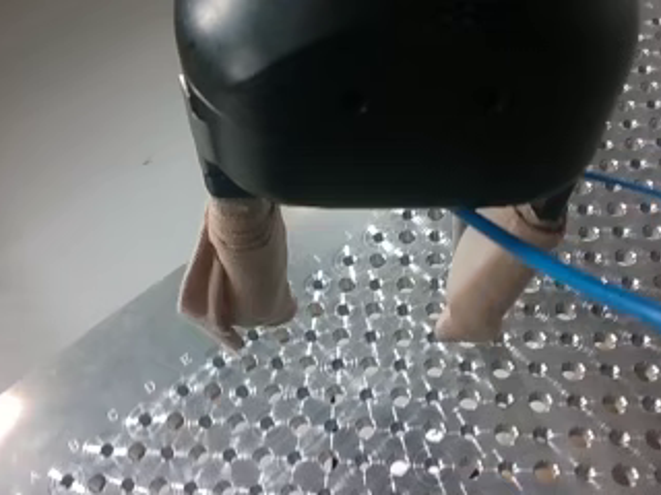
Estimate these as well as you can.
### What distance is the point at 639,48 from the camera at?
36.6 cm

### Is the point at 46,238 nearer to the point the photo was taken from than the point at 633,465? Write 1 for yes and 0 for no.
0

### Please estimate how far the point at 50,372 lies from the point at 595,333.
25.4 cm

